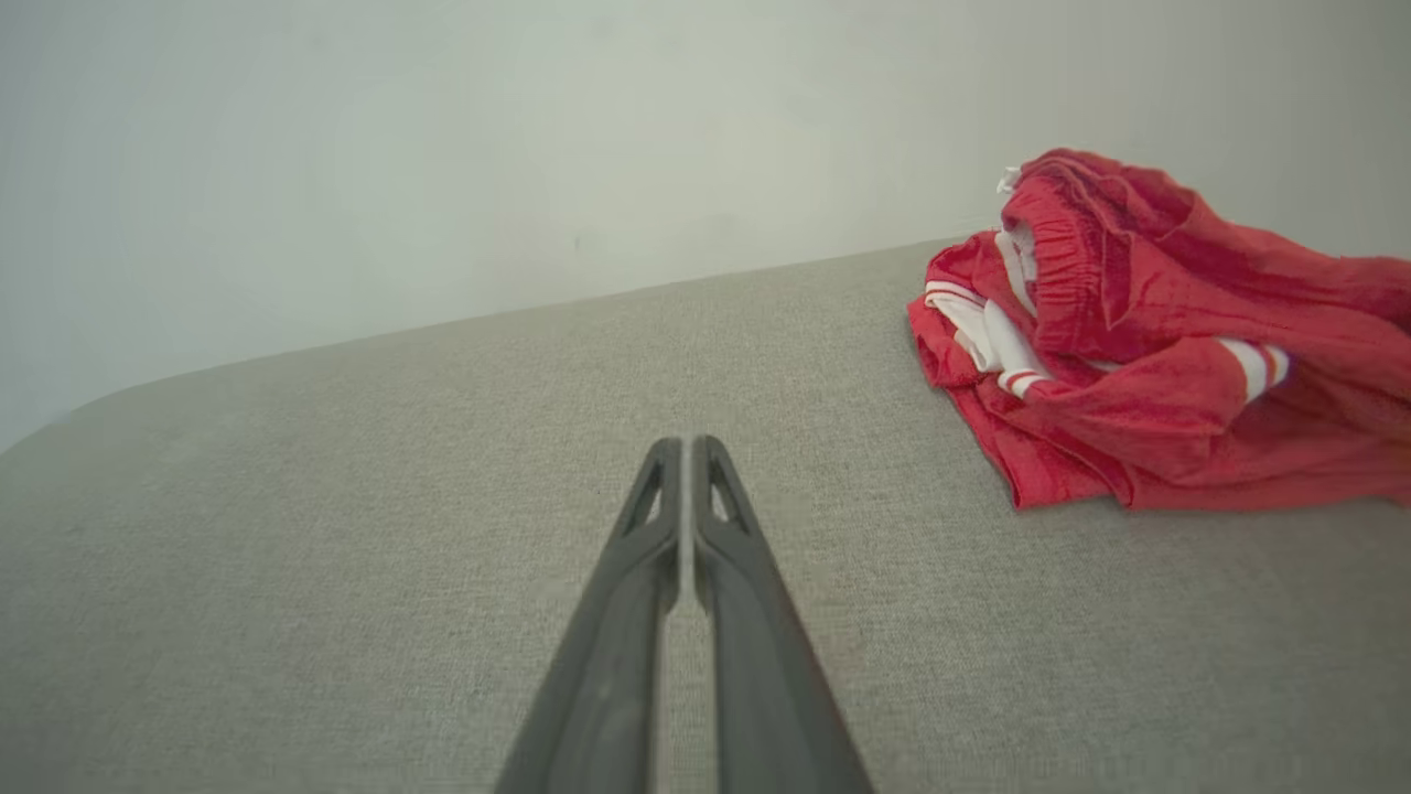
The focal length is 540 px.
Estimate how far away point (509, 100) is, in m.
0.53
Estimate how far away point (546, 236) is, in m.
0.61
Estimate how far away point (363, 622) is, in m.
0.21
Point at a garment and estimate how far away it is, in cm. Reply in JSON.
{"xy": [1169, 356], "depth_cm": 15.7}
